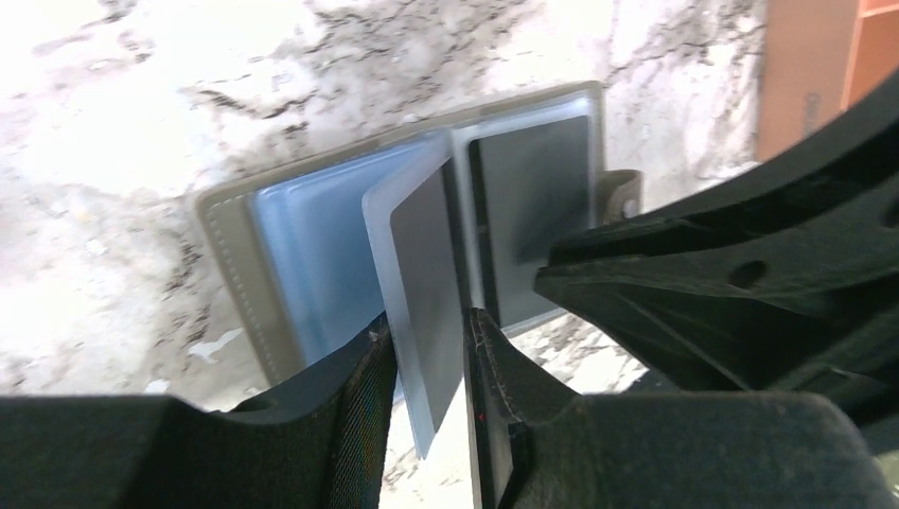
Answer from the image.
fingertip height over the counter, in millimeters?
I'd estimate 35 millimetres.
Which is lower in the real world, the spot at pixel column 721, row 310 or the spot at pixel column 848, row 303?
The spot at pixel column 721, row 310 is lower.
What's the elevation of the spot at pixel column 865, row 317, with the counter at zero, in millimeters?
Its height is 123 millimetres.
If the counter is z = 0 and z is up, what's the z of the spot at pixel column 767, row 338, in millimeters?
It's 101 millimetres up.
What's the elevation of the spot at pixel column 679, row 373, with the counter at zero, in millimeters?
It's 80 millimetres up.
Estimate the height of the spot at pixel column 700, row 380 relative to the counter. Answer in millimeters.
Its height is 86 millimetres.
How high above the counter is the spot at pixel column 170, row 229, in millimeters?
It's 0 millimetres up.
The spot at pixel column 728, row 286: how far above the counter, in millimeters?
It's 98 millimetres up.
